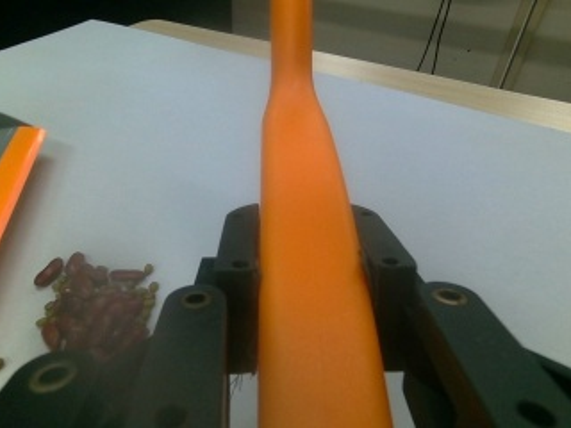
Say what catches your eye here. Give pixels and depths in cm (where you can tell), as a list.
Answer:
- brush [306,232]
- beans [95,302]: 17.3 cm

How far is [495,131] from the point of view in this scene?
0.952ft

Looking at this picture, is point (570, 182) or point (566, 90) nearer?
point (570, 182)

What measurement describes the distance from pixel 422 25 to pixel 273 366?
4.485 feet

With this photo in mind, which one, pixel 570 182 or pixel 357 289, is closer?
pixel 357 289

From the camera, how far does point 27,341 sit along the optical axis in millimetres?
160

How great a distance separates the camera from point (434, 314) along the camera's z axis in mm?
66

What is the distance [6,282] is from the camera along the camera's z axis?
0.601 feet

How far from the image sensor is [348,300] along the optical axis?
0.255 ft

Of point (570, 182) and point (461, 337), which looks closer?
point (461, 337)

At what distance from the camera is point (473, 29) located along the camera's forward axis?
1.19 m

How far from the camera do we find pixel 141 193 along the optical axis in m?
0.23

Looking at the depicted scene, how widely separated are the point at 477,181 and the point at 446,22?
1.17 metres

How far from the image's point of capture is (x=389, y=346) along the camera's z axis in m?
0.08

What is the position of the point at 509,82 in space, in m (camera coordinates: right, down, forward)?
(0.703, -0.413, 1.254)

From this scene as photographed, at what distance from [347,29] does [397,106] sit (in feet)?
3.81

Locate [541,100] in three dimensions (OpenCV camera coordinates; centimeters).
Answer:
(23.4, -10.4, 36.6)

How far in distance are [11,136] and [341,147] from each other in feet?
0.73
